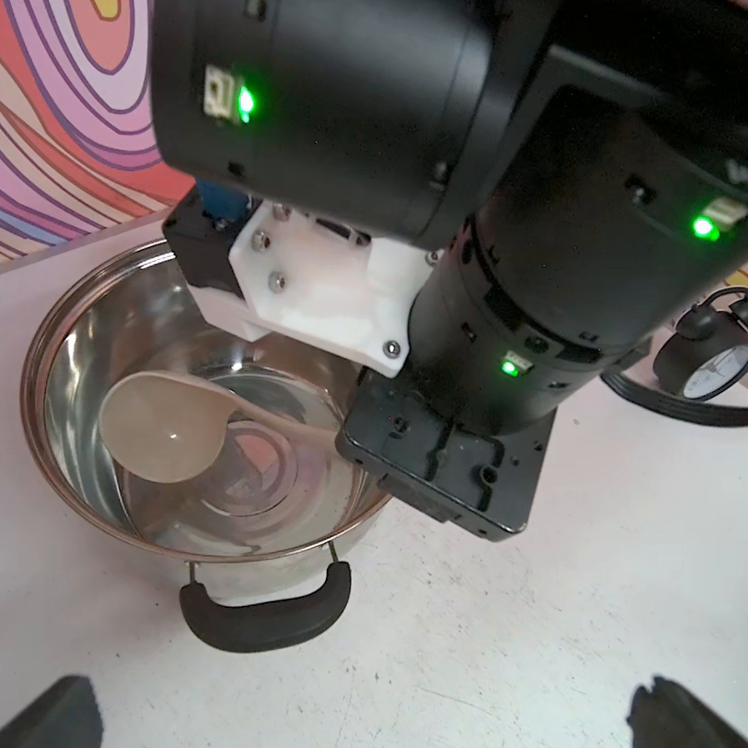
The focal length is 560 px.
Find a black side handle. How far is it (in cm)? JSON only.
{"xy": [267, 625], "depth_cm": 26.7}
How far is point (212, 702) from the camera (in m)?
0.353
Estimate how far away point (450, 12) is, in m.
0.087
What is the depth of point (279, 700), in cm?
36.0
